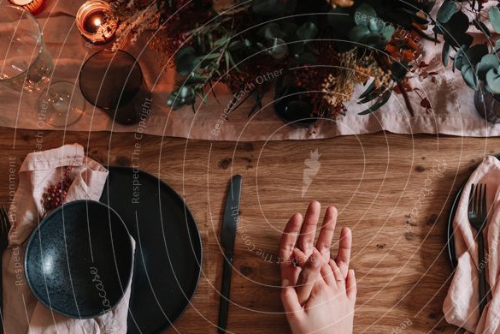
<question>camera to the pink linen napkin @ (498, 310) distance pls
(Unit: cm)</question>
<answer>84.5 cm or so.</answer>
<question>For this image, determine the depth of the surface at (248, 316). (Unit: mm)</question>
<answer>Depth: 872 mm.</answer>
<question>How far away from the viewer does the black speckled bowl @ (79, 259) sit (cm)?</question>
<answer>Maybe 86.0 cm.</answer>
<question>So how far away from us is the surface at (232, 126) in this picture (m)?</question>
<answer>Looks like 0.916 m.</answer>
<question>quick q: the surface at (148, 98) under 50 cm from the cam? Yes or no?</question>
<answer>No.</answer>
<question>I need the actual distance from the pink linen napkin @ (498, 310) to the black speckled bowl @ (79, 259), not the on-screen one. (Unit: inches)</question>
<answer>Looks like 21.2 in.</answer>
